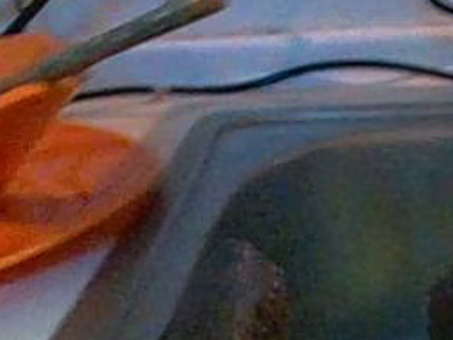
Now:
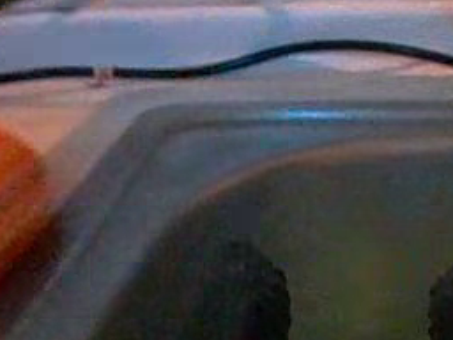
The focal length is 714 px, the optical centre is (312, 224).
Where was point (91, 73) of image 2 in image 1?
[153, 91]
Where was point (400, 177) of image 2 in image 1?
[403, 159]
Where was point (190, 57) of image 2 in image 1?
[229, 77]
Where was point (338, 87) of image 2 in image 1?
[350, 96]
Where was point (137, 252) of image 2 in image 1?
[222, 204]
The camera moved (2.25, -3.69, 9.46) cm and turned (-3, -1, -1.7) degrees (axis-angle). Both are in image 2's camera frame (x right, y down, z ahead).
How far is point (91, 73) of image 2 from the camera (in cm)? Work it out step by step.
In image 1: (153, 91)
Lens distortion: small
With the camera's turn undone = (153, 91) rotated by (3, 1, 1.7) degrees = (169, 48)
Disparity in x = 169 - 91 = 78 px
Pixels from centre = 169 - 312 = -143 px
Depth = (focal length · move right - pixels from centre · move ahead) / disparity = (714 · 2.25 - (-143) · 9.46) / 78 = (1606.5 - (-1352.78)) / 78 = 2959.28 / 78 = 37.9 cm
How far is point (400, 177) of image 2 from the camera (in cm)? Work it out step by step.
In image 1: (403, 159)
Lens distortion: small
With the camera's turn undone = (403, 159) rotated by (3, 1, 1.7) degrees = (419, 124)
Disparity in y = 124 - 177 = -53 px
Pixels from centre = 124 - 224 = -100 px
Depth = (focal length · move down - pixels from centre · move ahead) / disparity = (714 · (-3.69) - (-100) · 9.46) / (-53) = (-2634.66 - (-946)) / (-53) = -1688.66 / (-53) = 31.9 cm
